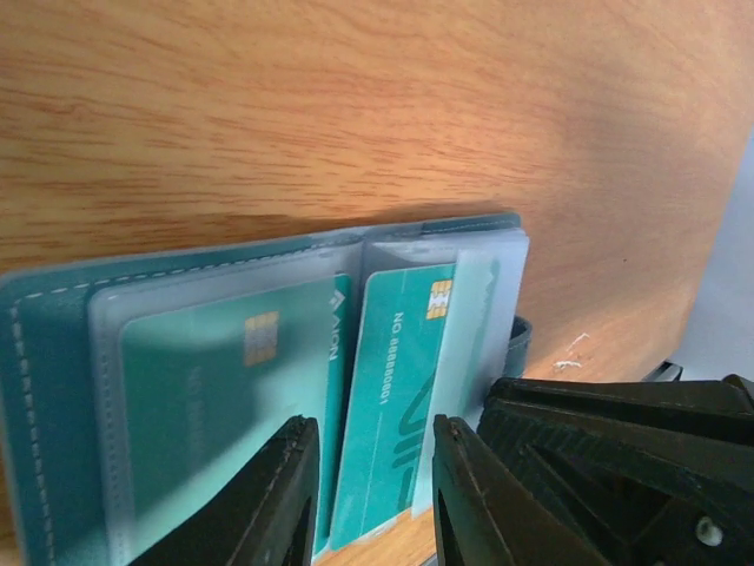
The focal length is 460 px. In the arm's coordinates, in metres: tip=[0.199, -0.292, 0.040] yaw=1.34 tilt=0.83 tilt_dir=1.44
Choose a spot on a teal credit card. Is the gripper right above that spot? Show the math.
Teal credit card: at (407, 301)
Spot straight below the gripper: (310, 399)
Gap right in the picture ≈ 0.028 m
Gap up in the picture ≈ 0.018 m
Picture right, in the arm's axes = (cos(yaw), sin(yaw)) = (cos(1.34), sin(1.34)) = (0.229, 0.973)
Picture up, in the arm's axes = (-sin(yaw), cos(yaw)) = (-0.973, 0.229)
Move = gap right · picture right + gap up · picture up = 0.028 · (0.229, 0.973) + 0.018 · (-0.973, 0.229) = (-0.011, 0.031) m
Goal = tip + move = (0.199, -0.292) + (-0.011, 0.031) = (0.188, -0.261) m
Distance to move = √((-0.011)² + 0.031²) = 0.033 m
Lined up (within 0.02 m)? 0.033 ≥ 0.02, so no
